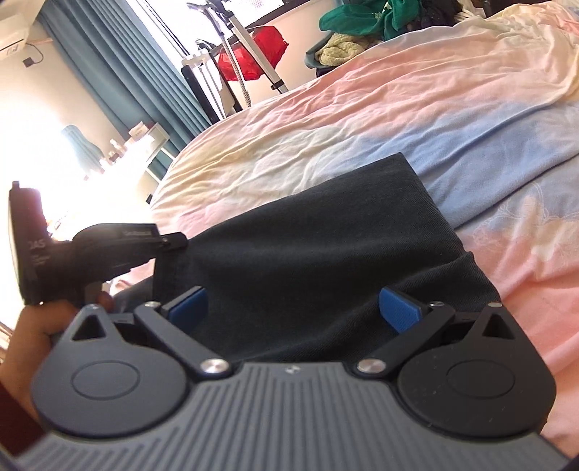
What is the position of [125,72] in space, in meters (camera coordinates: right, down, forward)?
(-1.298, -1.166, 1.520)

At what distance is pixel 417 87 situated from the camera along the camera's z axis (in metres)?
0.399

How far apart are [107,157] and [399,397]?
2199 mm

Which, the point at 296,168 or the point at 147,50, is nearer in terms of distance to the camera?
the point at 296,168

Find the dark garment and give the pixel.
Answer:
[311, 254]

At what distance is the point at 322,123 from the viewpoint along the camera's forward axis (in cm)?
47.8

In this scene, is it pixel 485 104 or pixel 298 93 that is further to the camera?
pixel 298 93

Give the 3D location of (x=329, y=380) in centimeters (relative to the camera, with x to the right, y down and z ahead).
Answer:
(0.8, 3.4, 5.2)

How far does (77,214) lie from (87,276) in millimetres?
1292

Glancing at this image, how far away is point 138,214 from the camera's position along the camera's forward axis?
1.870 metres

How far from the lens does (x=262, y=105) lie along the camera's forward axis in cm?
64.9

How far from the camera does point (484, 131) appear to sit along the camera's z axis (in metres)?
0.262

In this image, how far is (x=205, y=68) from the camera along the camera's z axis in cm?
108.2

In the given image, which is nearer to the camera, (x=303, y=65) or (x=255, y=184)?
(x=255, y=184)

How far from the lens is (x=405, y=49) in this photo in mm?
480

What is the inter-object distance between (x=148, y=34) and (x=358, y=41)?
1409 mm

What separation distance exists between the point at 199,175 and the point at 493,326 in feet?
1.990

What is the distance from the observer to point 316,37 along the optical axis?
146.6 centimetres
